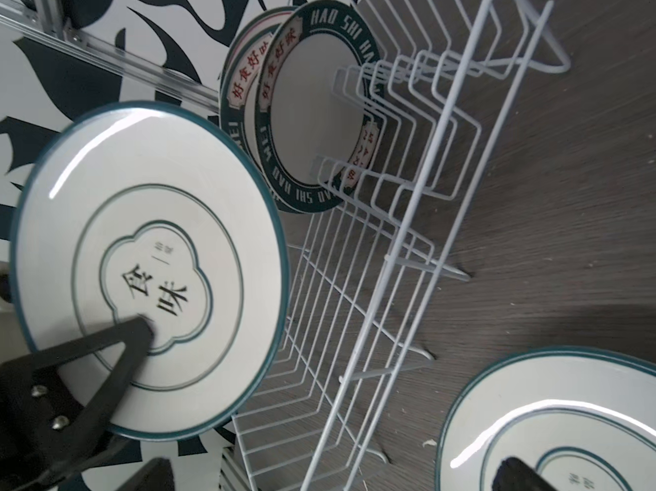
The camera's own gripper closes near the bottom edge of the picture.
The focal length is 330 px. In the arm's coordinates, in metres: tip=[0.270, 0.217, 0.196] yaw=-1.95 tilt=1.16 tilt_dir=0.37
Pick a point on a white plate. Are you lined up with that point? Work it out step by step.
White plate: pixel (146, 228)
Going straight down, the gripper lands at: (582, 435)
Offset right in the picture ~ -0.121 m
Offset up in the picture ~ 0.102 m
Picture right, in the arm's axes = (cos(yaw), sin(yaw)) = (cos(-1.95), sin(-1.95)) = (-0.370, -0.929)
Picture up, in the arm's axes = (-sin(yaw), cos(yaw)) = (0.929, -0.370)
Move = offset right * picture right + offset up * picture up = -0.121 * (-0.370, -0.929) + 0.102 * (0.929, -0.370) = (0.140, 0.075) m
Target = tip + move = (0.270, 0.217) + (0.140, 0.075) = (0.410, 0.292) m
Distance to move = sqrt(0.140**2 + 0.075**2) = 0.159 m
Lined up (within 0.02 m)? 0.159 >= 0.02, so no
